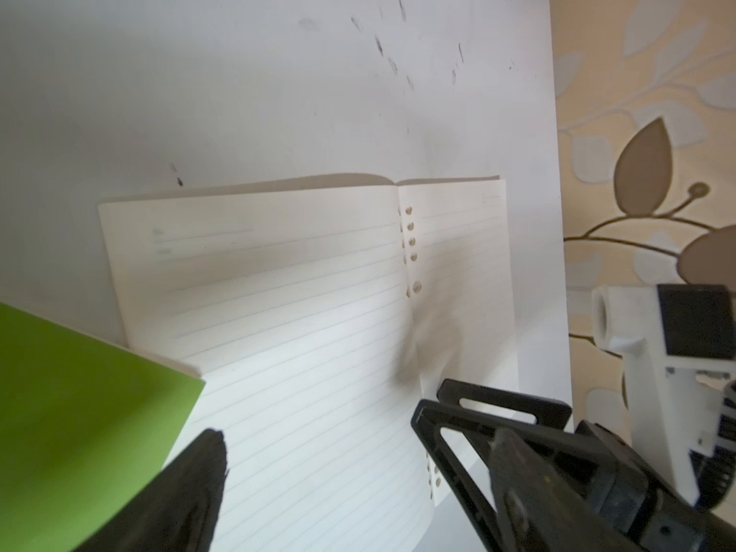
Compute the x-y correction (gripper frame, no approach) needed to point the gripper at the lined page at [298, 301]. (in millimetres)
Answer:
About 29 mm to the left and 4 mm up.
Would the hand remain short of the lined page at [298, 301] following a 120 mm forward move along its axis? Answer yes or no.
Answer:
no
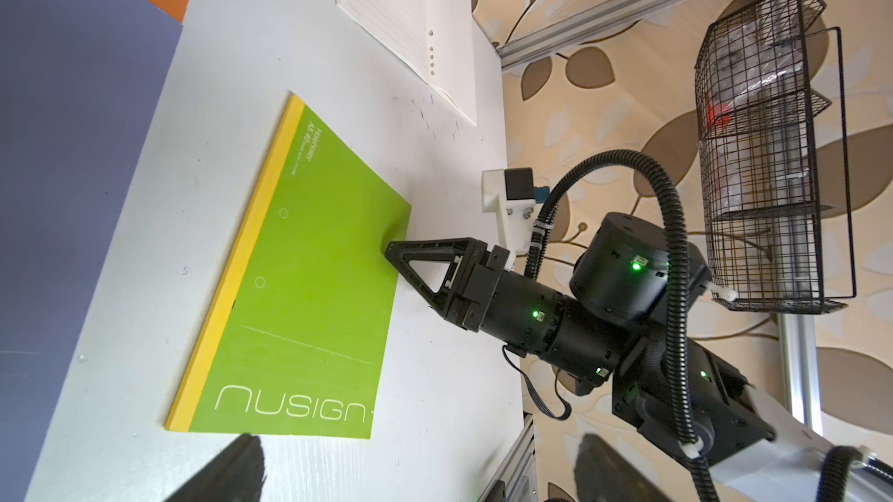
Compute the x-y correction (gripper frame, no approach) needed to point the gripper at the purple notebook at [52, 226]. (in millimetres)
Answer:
About 153 mm to the left and 40 mm up.
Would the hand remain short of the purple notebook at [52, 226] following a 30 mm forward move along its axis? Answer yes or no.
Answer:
yes
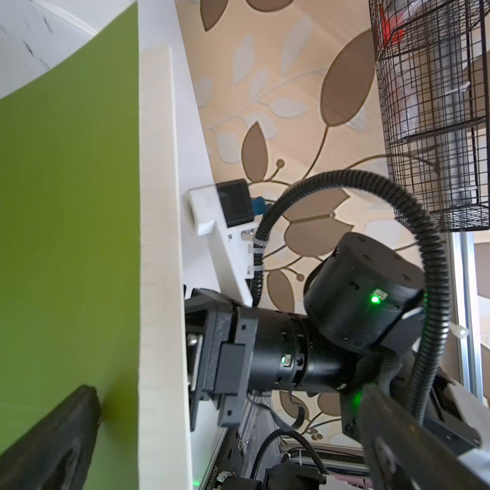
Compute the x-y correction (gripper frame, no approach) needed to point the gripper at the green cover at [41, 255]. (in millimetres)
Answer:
About 84 mm to the left and 29 mm up.
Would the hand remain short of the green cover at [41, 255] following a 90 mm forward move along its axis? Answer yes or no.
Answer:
no
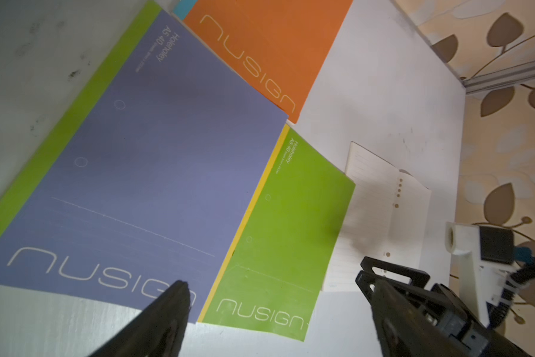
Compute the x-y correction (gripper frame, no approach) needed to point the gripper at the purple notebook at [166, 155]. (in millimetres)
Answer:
About 100 mm to the left and 27 mm up.
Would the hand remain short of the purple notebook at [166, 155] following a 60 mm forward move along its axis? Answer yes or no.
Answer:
yes
